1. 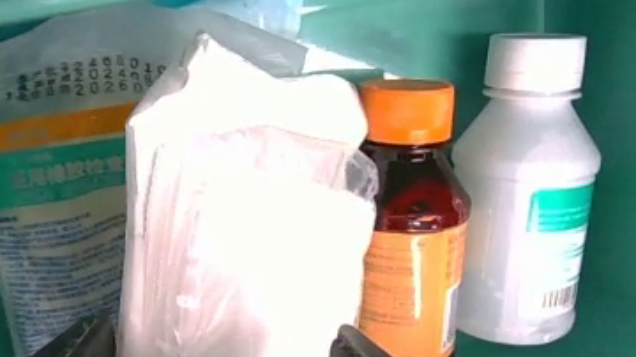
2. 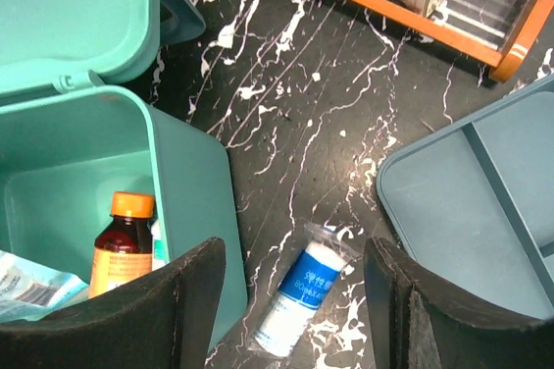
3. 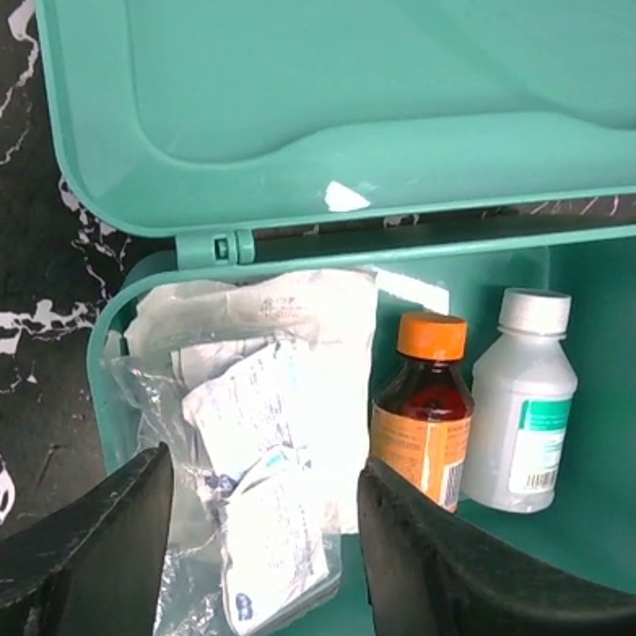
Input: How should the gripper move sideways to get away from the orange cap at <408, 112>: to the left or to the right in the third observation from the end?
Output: Left.
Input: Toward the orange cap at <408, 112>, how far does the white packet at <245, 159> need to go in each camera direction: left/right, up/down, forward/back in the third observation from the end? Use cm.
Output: Right by 4.9 centimetres, up by 2.1 centimetres and forward by 5.8 centimetres.
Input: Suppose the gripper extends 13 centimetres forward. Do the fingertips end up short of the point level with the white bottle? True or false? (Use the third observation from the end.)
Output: False.
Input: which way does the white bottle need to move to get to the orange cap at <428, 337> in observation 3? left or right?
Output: Left.
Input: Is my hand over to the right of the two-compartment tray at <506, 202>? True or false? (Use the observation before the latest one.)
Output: False.
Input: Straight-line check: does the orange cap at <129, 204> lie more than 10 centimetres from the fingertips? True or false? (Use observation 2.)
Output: True.
